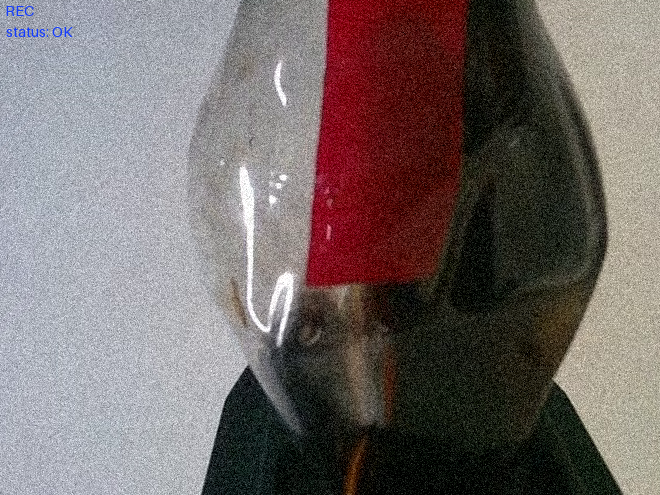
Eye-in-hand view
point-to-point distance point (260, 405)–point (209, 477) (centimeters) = 1.1
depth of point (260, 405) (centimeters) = 6.6
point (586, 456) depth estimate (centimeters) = 6.4
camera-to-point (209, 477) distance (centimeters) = 6.1
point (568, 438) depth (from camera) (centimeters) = 6.6
